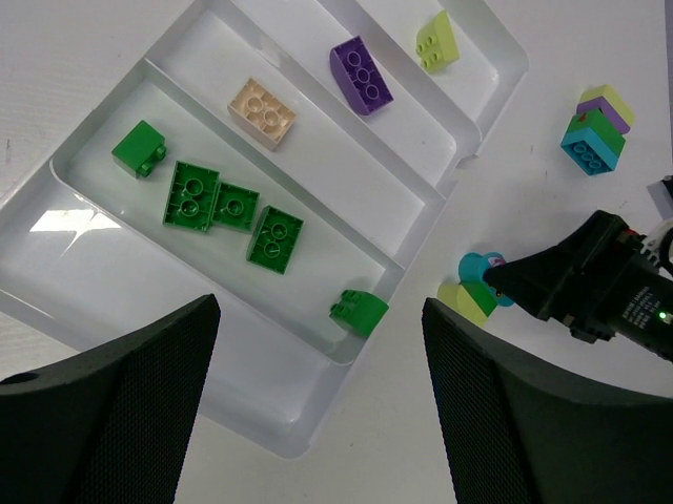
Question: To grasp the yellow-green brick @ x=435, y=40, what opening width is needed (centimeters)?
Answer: About 3.9 cm

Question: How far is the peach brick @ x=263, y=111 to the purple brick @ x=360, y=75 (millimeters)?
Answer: About 102 mm

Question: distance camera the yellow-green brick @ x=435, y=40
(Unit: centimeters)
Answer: About 39.1 cm

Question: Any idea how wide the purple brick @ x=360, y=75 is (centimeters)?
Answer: About 3.8 cm

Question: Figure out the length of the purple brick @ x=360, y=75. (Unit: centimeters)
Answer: About 6.5 cm

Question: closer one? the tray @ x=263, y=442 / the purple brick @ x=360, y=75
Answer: The tray

